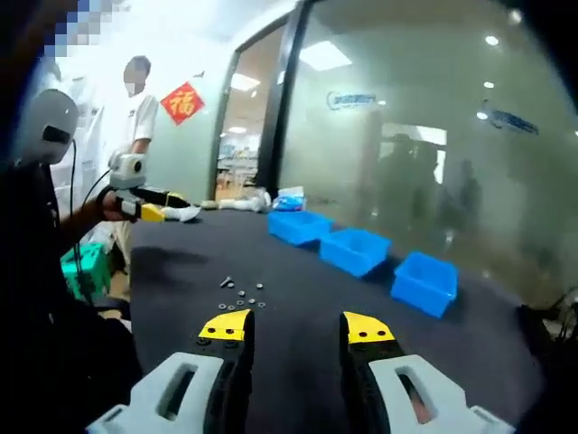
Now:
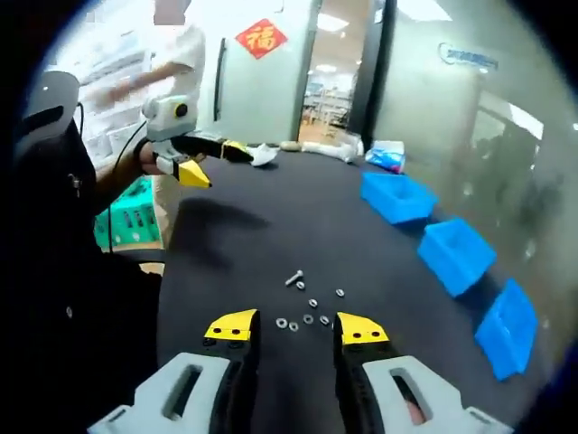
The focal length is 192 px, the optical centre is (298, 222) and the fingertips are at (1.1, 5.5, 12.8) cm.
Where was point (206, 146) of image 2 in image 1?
[154, 196]
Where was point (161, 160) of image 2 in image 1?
[125, 203]
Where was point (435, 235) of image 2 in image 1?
[333, 241]
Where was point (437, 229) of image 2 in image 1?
[334, 236]
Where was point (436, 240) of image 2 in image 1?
[335, 244]
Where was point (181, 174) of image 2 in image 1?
[143, 212]
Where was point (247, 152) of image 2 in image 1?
[185, 200]
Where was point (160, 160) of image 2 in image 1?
[125, 203]
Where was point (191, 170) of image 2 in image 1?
[151, 208]
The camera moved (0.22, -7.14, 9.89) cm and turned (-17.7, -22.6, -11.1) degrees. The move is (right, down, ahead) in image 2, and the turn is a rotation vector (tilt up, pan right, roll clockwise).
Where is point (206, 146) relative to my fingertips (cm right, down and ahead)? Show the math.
In image 1: (154, 196)
Lens distortion: too large to triangulate
Depth ≈ 25.3 cm
Right of the camera ≈ -14.2 cm
Down from the camera ≈ -11.8 cm
From the fingertips = (right, down, depth) - fingertips = (-14.2, -11.8, 25.3) - (1.1, 5.5, 12.8) = (-15.3, -17.3, 12.5) cm
Would closing now pinch that exact spot? no
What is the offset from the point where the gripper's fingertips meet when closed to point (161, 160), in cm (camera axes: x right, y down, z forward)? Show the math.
In image 1: (125, 203)
Lens distortion: too large to triangulate
Depth ≈ 18.6 cm
Right of the camera ≈ -17.3 cm
Down from the camera ≈ -7.9 cm
From the fingertips = (right, down, depth) - fingertips = (-17.3, -7.9, 18.6) - (1.1, 5.5, 12.8) = (-18.4, -13.4, 5.8) cm
Would closing now pinch that exact spot? no
